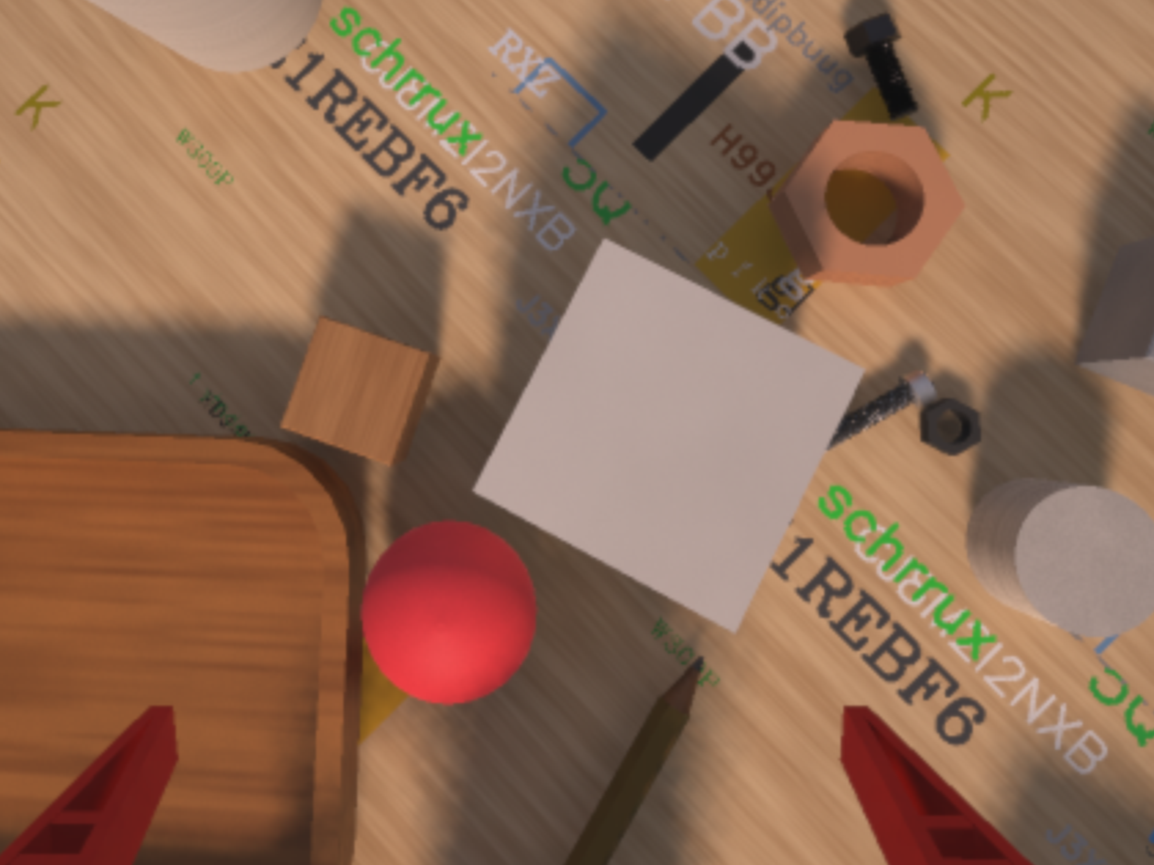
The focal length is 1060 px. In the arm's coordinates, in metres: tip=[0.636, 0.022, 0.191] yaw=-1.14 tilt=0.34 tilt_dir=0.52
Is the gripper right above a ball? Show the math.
Ball: at (449, 610)
Going straight down, the gripper lands at: (525, 542)
Offset right in the picture ≈ -0.017 m
Offset up in the picture ≈ -0.010 m
Picture right, in the arm's axes = (cos(yaw), sin(yaw)) = (cos(-1.14), sin(-1.14)) = (0.418, -0.909)
Picture up, in the arm's axes = (-sin(yaw), cos(yaw)) = (0.909, 0.418)
Move = offset right × picture right + offset up × picture up = -0.017 × (0.418, -0.909) + (-0.010) × (0.909, 0.418) = (-0.016, 0.011) m
New position = tip + move = (0.636, 0.022) + (-0.016, 0.011) = (0.620, 0.033) m
Distance to move = √((-0.016)² + 0.011²) = 0.019 m
Lined up (within 0.02 m)? 0.019 < 0.02, so yes
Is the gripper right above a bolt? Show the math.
Bolt: at (886, 405)
Going straight down, the gripper lands at: (525, 542)
Offset right in the picture ≈ 0.093 m
Offset up in the picture ≈ 0.035 m
Picture right, in the arm's axes = (cos(yaw), sin(yaw)) = (cos(-1.14), sin(-1.14)) = (0.418, -0.909)
Picture up, in the arm's axes = (-sin(yaw), cos(yaw)) = (0.909, 0.418)
Move = offset right × picture right + offset up × picture up = 0.093 × (0.418, -0.909) + 0.035 × (0.909, 0.418) = (0.071, -0.070) m
New position = tip + move = (0.636, 0.022) + (0.071, -0.070) = (0.707, -0.048) m
Distance to move = √(0.071² + (-0.070)²) = 0.100 m
Lined up (within 0.02 m)? 0.100 ≥ 0.02, so no
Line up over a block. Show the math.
Block: at (669, 435)
Going straight down, the gripper lands at: (525, 542)
Offset right in the picture ≈ 0.031 m
Offset up in the picture ≈ 0.030 m
Picture right, in the arm's axes = (cos(yaw), sin(yaw)) = (cos(-1.14), sin(-1.14)) = (0.418, -0.909)
Picture up, in the arm's axes = (-sin(yaw), cos(yaw)) = (0.909, 0.418)
Move = offset right × picture right + offset up × picture up = 0.031 × (0.418, -0.909) + 0.030 × (0.909, 0.418) = (0.040, -0.016) m
New position = tip + move = (0.636, 0.022) + (0.040, -0.016) = (0.676, 0.006) m
Distance to move = √(0.040² + (-0.016)²) = 0.043 m
Already lined up (within 0.02 m)? 0.043 ≥ 0.02, so no
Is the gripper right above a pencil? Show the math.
Pencil: at (614, 811)
Going straight down, the gripper lands at: (525, 542)
Offset right in the picture ≈ 0.021 m
Offset up in the picture ≈ -0.064 m
Picture right, in the arm's axes = (cos(yaw), sin(yaw)) = (cos(-1.14), sin(-1.14)) = (0.418, -0.909)
Picture up, in the arm's axes = (-sin(yaw), cos(yaw)) = (0.909, 0.418)
Move = offset right × picture right + offset up × picture up = 0.021 × (0.418, -0.909) + (-0.064) × (0.909, 0.418) = (-0.049, -0.046) m
New position = tip + move = (0.636, 0.022) + (-0.049, -0.046) = (0.587, -0.024) m
Distance to move = √((-0.049)² + (-0.046)²) = 0.067 m
Lined up (within 0.02 m)? 0.067 ≥ 0.02, so no
